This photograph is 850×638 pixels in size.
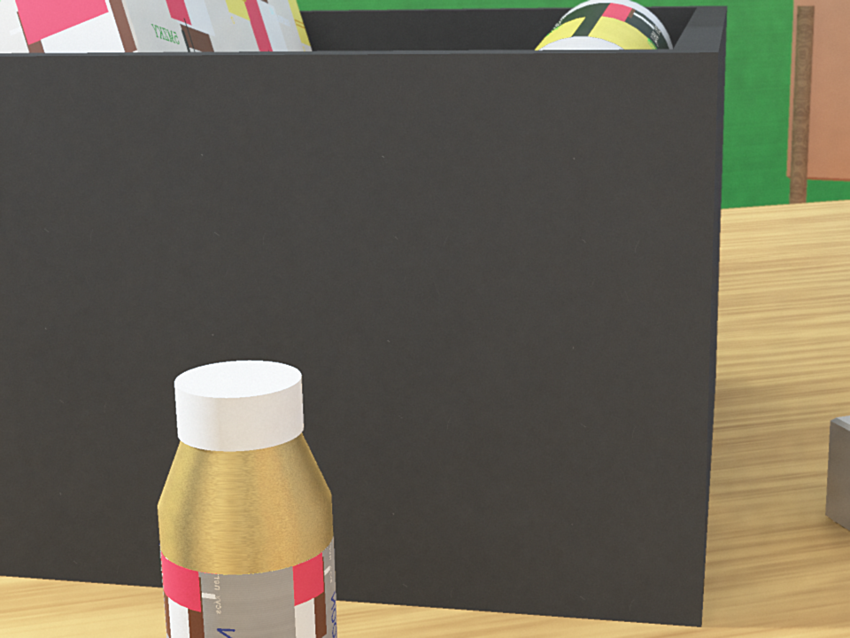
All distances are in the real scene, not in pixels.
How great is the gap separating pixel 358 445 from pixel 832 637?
0.15m

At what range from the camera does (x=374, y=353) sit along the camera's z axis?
1.439 ft

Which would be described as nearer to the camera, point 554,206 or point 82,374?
point 554,206

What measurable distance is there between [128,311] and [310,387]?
61 millimetres

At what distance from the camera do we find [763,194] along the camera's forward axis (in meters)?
3.96

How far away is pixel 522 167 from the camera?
41.5cm

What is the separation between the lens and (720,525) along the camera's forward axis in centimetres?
51.4

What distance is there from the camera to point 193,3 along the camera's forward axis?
53.1 centimetres

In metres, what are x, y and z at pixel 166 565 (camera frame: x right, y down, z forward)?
(-0.062, 0.059, 0.350)

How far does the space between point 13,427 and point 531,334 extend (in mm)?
172

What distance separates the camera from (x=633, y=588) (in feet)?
1.45

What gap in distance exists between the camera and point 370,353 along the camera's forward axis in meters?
0.44

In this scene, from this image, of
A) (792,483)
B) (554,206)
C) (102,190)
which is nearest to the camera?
(554,206)

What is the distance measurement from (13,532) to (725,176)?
3572 millimetres

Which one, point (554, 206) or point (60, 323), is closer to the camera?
point (554, 206)

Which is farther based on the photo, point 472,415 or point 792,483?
point 792,483

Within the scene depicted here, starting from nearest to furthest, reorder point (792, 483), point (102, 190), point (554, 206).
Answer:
1. point (554, 206)
2. point (102, 190)
3. point (792, 483)

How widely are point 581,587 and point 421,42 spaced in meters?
0.30

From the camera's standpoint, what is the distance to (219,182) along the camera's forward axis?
43.5 cm

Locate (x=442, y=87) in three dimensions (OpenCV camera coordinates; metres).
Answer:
(0.005, -0.065, 0.414)

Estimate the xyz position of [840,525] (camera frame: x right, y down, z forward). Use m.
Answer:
(0.145, 0.072, 0.511)

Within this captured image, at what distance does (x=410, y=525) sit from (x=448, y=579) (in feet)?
0.07

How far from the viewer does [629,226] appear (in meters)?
0.41
